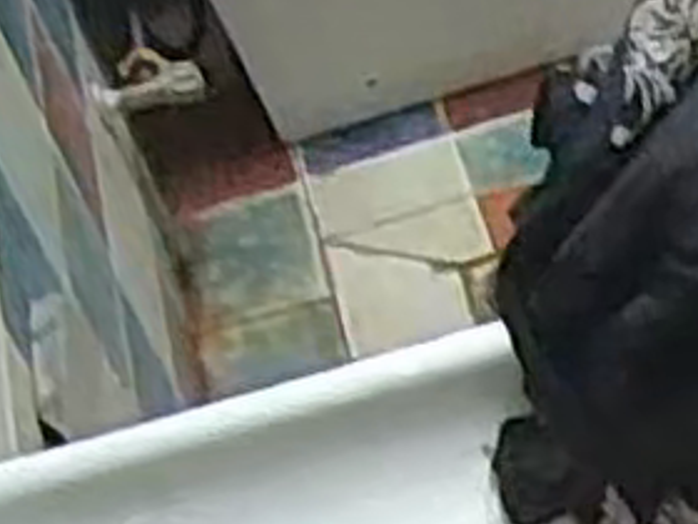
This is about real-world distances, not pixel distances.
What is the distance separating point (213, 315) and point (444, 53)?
1.135 ft

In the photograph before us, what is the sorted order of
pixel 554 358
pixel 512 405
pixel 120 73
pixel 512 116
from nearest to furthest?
1. pixel 554 358
2. pixel 512 405
3. pixel 120 73
4. pixel 512 116

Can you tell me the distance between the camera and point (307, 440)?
0.500 meters

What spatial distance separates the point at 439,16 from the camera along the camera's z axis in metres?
1.637

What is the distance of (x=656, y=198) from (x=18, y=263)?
57.1cm

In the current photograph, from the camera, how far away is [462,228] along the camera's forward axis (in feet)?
5.174

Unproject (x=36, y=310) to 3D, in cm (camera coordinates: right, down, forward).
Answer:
(-16.2, 2.6, 91.4)

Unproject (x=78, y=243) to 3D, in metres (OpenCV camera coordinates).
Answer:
(-0.170, -0.012, 1.110)

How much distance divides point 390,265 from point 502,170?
5.64 inches

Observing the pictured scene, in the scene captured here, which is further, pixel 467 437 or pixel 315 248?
pixel 315 248

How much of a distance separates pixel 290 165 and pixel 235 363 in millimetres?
216

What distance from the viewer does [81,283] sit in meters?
1.079

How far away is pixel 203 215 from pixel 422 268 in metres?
0.224

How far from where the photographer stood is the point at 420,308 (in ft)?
5.115

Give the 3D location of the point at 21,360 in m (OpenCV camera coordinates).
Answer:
(-0.161, 0.049, 0.866)

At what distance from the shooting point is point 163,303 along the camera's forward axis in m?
1.375

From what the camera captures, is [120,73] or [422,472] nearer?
[422,472]

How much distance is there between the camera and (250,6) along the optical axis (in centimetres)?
154.4

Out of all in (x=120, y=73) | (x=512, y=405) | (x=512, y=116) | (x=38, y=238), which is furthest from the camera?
(x=512, y=116)

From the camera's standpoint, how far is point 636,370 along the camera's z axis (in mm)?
422

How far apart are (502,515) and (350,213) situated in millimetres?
1137

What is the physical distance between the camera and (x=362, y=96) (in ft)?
5.535

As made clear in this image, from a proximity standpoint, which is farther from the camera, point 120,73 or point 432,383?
point 120,73
